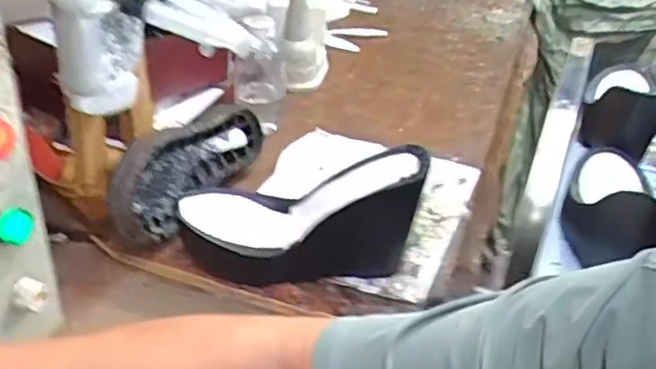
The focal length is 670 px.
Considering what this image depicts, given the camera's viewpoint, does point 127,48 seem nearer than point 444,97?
Yes

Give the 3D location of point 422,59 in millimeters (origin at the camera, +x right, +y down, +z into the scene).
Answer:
(157, -206, 1112)

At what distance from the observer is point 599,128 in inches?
29.91

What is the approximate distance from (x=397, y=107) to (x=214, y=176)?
0.345 m

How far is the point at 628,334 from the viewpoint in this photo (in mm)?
269

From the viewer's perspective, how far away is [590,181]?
752 millimetres

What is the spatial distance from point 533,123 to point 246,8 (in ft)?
2.230

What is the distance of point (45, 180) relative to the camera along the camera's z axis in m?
0.683

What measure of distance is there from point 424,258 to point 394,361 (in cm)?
36.6

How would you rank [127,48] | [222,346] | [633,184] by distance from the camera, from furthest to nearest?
[633,184], [127,48], [222,346]

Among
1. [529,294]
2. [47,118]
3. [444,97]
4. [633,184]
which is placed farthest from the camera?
[444,97]

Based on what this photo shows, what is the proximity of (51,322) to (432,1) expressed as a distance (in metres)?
1.044

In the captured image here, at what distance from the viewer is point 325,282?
2.189ft

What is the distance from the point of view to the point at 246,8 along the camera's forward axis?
47.07 inches

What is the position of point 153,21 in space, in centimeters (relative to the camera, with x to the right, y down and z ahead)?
(-14.9, -13.9, 57.3)

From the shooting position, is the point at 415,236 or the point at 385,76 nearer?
the point at 415,236

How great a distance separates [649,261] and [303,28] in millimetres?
839

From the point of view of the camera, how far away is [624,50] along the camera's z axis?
151.3 cm

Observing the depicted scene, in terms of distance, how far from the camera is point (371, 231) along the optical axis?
0.681m

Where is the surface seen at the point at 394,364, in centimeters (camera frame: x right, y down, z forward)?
(3.4, 9.2, 34.3)

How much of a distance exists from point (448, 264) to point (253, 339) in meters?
0.341

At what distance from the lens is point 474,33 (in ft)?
4.146

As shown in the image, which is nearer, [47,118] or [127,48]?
[127,48]
